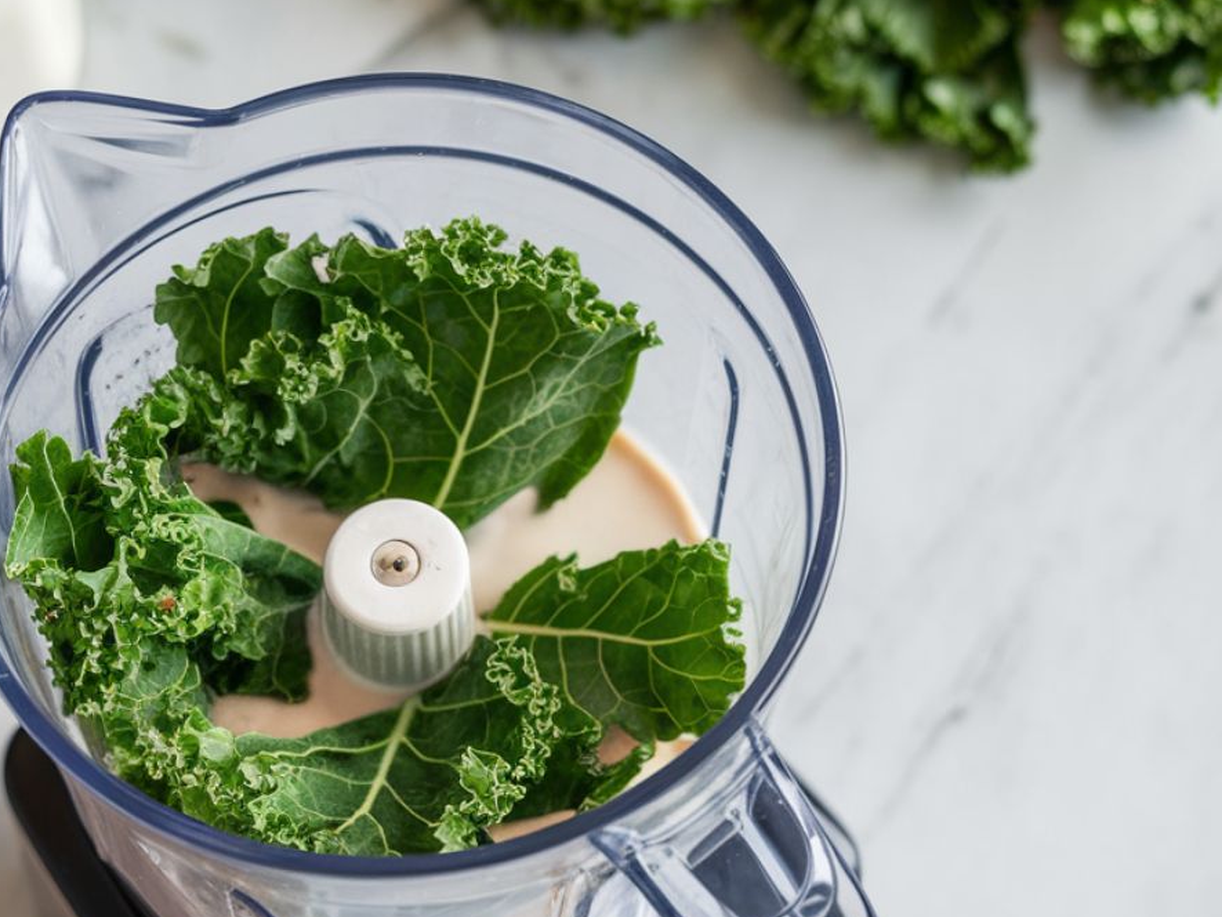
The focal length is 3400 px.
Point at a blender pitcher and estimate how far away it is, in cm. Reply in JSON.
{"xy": [558, 888], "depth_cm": 63.0}
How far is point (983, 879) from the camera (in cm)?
85.1
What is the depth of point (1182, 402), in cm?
90.5
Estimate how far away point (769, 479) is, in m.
0.682
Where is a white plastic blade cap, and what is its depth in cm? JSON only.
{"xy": [396, 594], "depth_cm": 64.4}
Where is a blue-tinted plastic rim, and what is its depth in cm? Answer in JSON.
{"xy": [419, 862], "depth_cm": 58.8}
